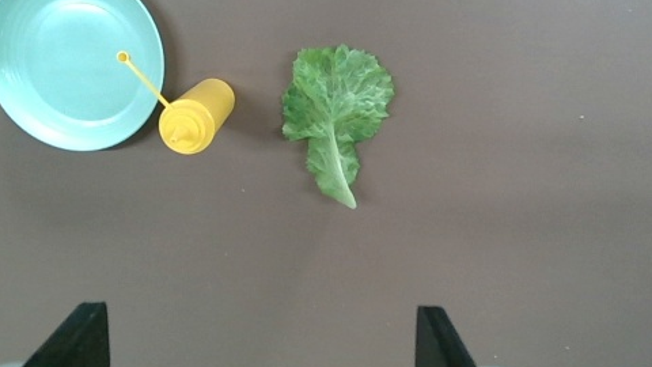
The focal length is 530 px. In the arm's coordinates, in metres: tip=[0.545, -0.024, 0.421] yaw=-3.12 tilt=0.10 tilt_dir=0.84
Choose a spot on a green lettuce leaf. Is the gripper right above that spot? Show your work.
Green lettuce leaf: at (336, 98)
Spot straight below the gripper: (314, 111)
Gap right in the image ≈ 0.023 m
Gap up in the image ≈ 0.014 m
Image right, in the arm's axes = (cos(yaw), sin(yaw)) = (cos(-3.12), sin(-3.12)) = (-1.000, -0.022)
Image up, in the arm's axes = (-sin(yaw), cos(yaw)) = (0.022, -1.000)
Move = gap right × image right + gap up × image up = 0.023 × (-1.000, -0.022) + 0.014 × (0.022, -1.000) = (-0.023, -0.015) m
New position = tip + move = (0.545, -0.024) + (-0.023, -0.015) = (0.522, -0.039) m
Distance to move = √((-0.023)² + (-0.015)²) = 0.027 m
Lined up (within 0.02 m)? 0.027 ≥ 0.02, so no
